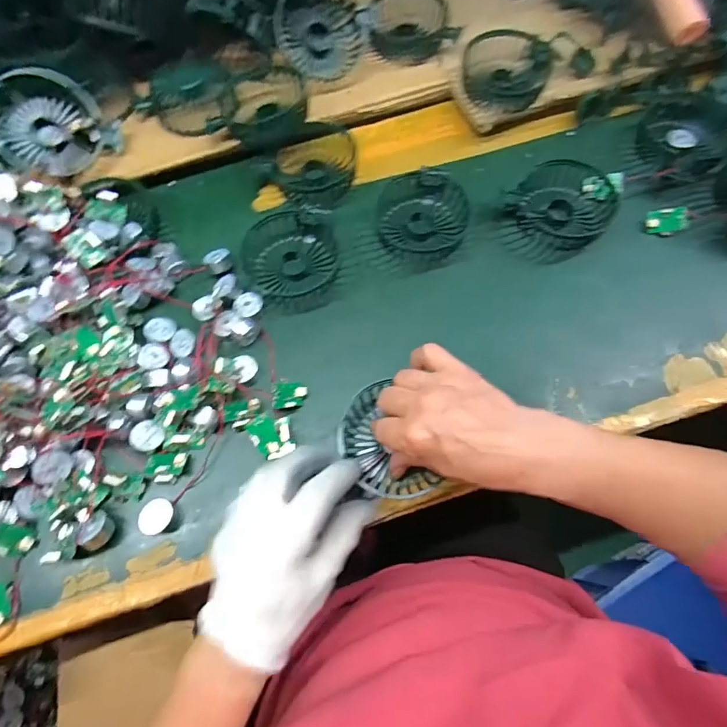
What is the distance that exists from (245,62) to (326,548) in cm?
51.1

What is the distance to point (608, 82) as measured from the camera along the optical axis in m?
0.468

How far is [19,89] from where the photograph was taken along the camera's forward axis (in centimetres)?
42.4

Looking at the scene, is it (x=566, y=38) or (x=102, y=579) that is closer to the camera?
(x=102, y=579)

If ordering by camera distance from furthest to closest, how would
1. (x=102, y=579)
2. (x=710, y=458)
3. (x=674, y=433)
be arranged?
(x=674, y=433)
(x=102, y=579)
(x=710, y=458)

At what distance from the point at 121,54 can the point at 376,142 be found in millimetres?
303

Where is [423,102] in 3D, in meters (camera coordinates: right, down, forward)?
(0.065, -0.284, 0.491)

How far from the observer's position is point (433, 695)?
260 mm

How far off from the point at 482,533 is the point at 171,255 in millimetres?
462

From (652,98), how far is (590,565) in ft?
3.053

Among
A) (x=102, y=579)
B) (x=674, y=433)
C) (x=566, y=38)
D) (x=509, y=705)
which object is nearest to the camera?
(x=509, y=705)

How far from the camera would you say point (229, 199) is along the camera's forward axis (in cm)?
46.7

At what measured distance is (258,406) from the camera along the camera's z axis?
0.367 metres

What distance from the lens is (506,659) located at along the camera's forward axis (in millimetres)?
268

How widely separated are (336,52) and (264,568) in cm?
50.0

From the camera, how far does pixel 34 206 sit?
1.334 ft

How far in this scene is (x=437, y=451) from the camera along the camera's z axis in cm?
27.7

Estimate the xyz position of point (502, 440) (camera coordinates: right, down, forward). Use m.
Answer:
(0.082, 0.046, 0.270)

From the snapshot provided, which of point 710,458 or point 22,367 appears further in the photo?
point 22,367

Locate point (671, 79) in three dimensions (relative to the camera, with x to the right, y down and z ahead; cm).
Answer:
(33.5, -30.9, 48.8)

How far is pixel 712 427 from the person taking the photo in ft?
4.055

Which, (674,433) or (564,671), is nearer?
(564,671)

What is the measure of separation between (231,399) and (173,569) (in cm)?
13.0
